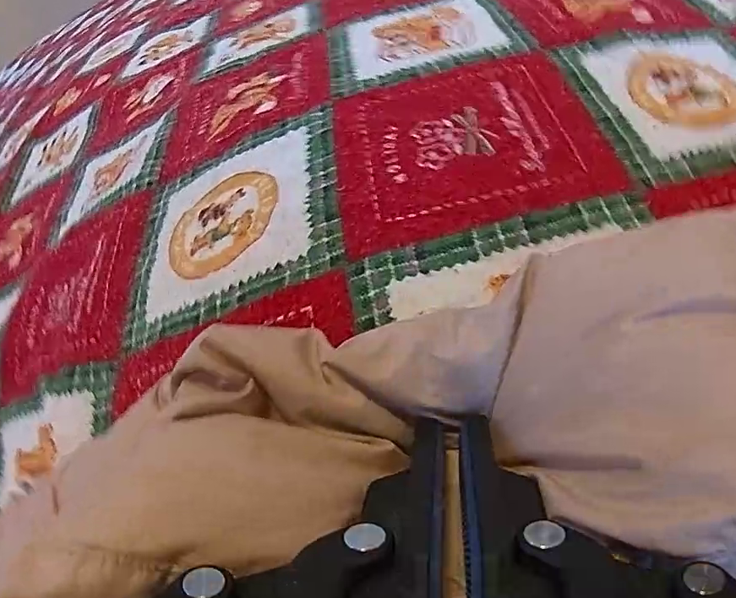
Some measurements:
For this image, is the beige puffer jacket at (693,393) less than 40 mm away from the camera? True or false?

False.

Tell me how much more distant the surface at (249,277) is than the surface at (478,355). No need to be exact.

Around 71 mm.

Say whether the surface at (582,212) is located less than 70 mm from the camera that shot this. True or false?

False.

From where this photo was taken, how far away is the surface at (220,530)? No need to be exact.

Around 85 mm.

Between the surface at (500,423) and the beige puffer jacket at (693,393), what's the distance? No need to be exact.

Around 38 mm.

